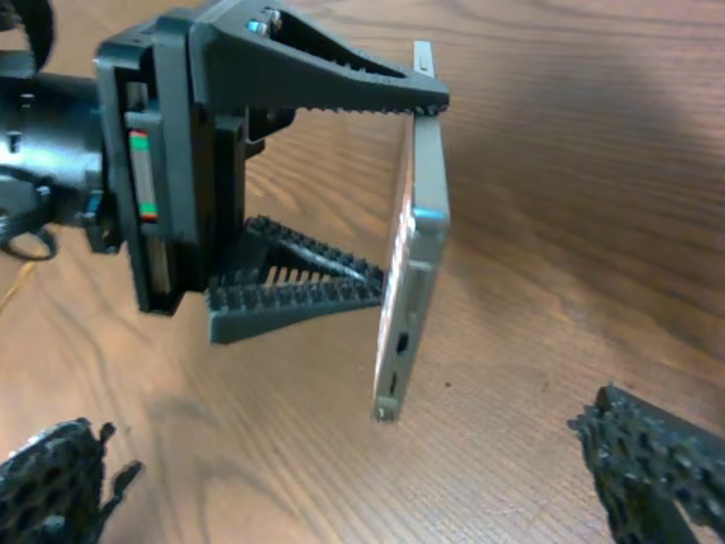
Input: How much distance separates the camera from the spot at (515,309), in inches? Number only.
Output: 11.3
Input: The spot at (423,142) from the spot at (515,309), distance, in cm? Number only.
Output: 17.6
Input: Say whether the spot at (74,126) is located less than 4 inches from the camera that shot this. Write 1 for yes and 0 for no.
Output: 0
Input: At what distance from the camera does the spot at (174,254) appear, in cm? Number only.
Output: 17.2
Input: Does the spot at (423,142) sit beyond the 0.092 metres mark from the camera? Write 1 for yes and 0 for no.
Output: 1
